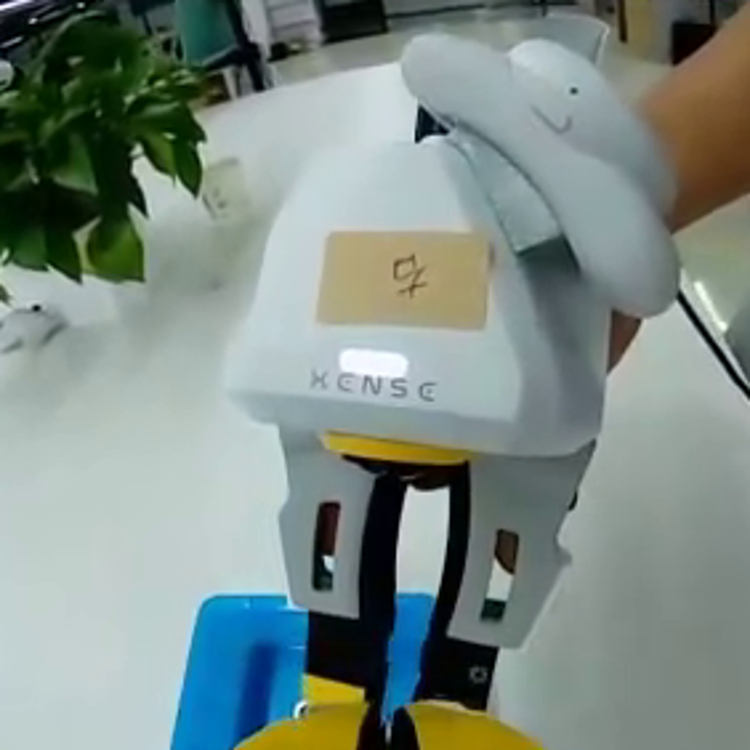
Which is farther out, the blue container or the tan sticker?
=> blue container
